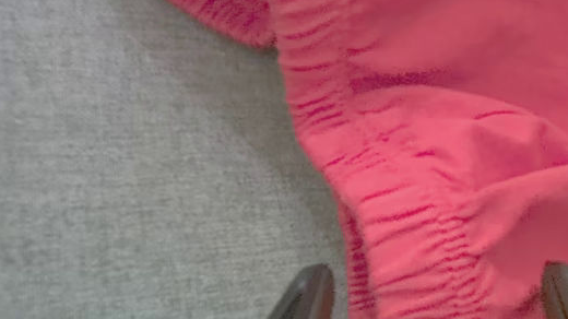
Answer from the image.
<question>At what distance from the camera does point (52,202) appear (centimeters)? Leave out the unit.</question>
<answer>12.7</answer>
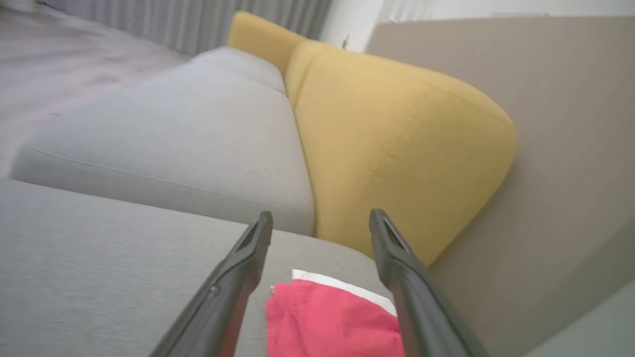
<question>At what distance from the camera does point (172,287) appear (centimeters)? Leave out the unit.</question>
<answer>24.0</answer>
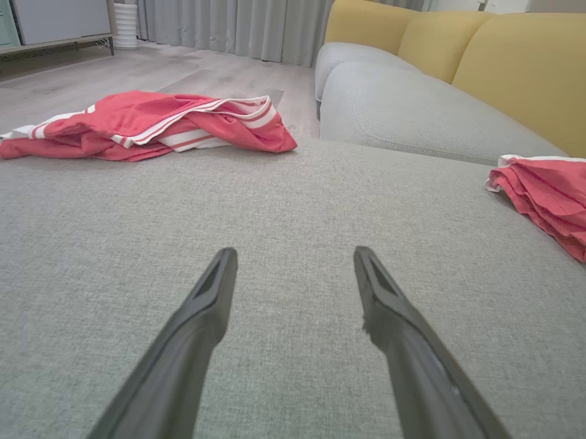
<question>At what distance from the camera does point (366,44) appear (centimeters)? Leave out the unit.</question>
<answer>254.4</answer>
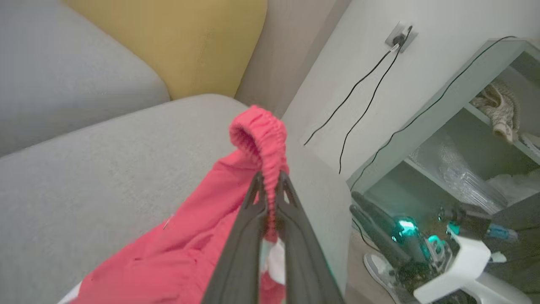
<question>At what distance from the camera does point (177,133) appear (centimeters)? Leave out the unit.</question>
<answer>40.6</answer>
